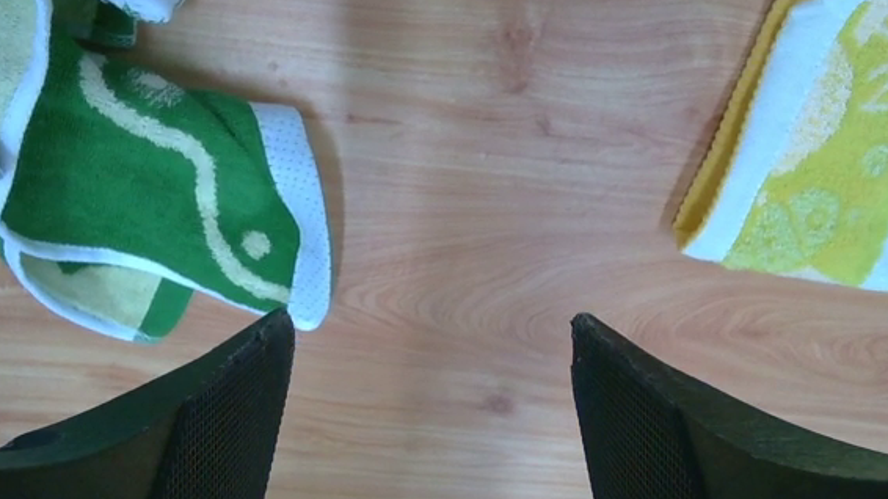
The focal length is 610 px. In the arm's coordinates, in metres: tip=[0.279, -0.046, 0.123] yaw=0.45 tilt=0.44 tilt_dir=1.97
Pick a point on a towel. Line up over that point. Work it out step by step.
Towel: at (810, 184)
Spot straight below the gripper: (426, 181)
Offset right in the image ~ 0.155 m
Offset up in the image ~ 0.002 m
Image right, in the arm's axes = (cos(yaw), sin(yaw)) = (cos(0.45), sin(0.45)) = (0.900, 0.435)
Image up, in the arm's axes = (-sin(yaw), cos(yaw)) = (-0.435, 0.900)
Move = offset right * image right + offset up * image up = 0.155 * (0.900, 0.435) + 0.002 * (-0.435, 0.900) = (0.139, 0.069) m
Target = tip + move = (0.279, -0.046) + (0.139, 0.069) = (0.418, 0.023) m
Length of the move = sqrt(0.139**2 + 0.069**2) = 0.155 m
Lined up before moving (within 0.02 m)? 0.155 >= 0.02, so no
